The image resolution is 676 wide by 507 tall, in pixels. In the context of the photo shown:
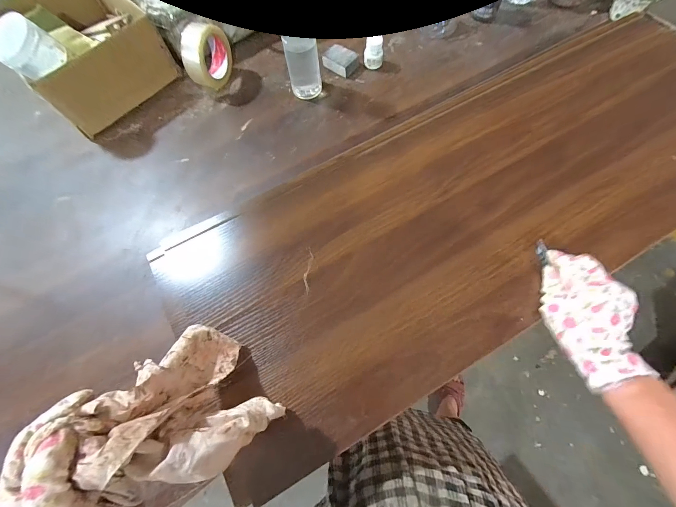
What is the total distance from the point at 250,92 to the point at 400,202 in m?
0.430

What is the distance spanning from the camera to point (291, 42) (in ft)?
1.691

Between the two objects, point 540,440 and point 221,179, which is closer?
point 221,179

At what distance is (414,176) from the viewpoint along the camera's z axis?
1.422ft

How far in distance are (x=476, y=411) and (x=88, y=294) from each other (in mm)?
1220

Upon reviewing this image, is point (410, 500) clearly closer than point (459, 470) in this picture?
Yes

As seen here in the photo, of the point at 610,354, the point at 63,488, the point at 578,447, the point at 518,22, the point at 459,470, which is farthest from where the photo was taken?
the point at 578,447

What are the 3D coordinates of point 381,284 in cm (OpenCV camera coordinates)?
(5.7, 4.1, 38.6)

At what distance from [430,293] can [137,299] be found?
458 millimetres

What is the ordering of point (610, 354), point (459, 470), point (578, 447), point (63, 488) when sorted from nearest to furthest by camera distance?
point (63, 488)
point (610, 354)
point (459, 470)
point (578, 447)

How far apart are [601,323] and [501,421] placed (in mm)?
1000

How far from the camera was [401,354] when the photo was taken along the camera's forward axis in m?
0.349

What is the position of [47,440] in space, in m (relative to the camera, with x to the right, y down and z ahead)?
(-0.203, 0.131, 0.202)

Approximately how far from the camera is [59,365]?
0.429 metres

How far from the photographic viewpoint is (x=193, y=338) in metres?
0.318

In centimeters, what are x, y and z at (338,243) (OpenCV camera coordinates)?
(0.1, -1.5, 41.3)

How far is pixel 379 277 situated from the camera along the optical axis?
0.390 metres

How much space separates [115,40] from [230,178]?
0.996ft

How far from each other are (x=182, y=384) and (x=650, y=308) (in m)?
1.570

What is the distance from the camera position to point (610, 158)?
427 millimetres

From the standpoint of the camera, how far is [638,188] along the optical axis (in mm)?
409

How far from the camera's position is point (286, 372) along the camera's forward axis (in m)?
0.349

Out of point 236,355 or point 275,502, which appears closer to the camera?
point 236,355
